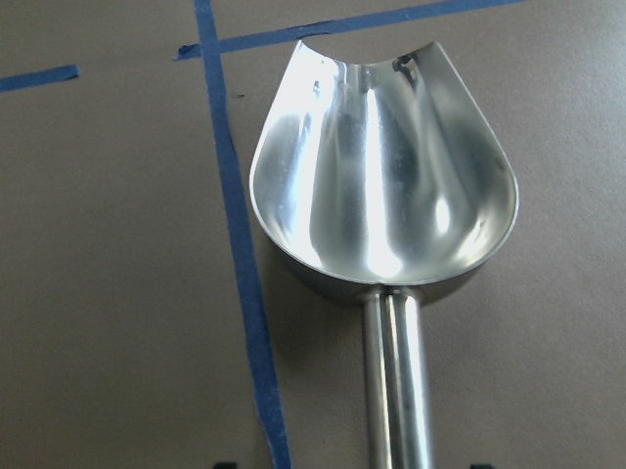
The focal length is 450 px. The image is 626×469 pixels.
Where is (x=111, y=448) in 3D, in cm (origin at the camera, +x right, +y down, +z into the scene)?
(-7.6, 8.1, 16.9)

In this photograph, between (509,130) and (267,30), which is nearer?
(509,130)

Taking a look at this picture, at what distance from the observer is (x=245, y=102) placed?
0.775 ft

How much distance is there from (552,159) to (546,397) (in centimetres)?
11.2

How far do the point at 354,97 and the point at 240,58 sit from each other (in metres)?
0.070

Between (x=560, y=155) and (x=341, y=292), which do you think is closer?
(x=341, y=292)

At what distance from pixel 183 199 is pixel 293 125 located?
6.3cm

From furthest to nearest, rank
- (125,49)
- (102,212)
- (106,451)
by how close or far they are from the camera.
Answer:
(125,49) > (102,212) > (106,451)

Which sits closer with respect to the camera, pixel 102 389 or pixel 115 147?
pixel 102 389

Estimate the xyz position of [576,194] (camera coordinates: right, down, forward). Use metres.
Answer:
(0.123, -0.018, 0.212)

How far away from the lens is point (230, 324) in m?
0.188

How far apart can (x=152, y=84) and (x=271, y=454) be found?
192 mm

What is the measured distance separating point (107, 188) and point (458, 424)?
0.186 m

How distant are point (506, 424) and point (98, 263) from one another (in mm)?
181

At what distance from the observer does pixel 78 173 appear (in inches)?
8.64

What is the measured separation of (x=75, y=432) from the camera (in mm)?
172

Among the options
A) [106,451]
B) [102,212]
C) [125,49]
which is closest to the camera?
[106,451]

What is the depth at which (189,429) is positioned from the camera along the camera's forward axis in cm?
17.2

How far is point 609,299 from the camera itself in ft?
0.628

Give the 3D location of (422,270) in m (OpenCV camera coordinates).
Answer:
(0.045, 0.016, 0.189)

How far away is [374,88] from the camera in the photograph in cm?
23.1

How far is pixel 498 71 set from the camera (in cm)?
24.3

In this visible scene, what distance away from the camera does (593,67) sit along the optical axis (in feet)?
0.801
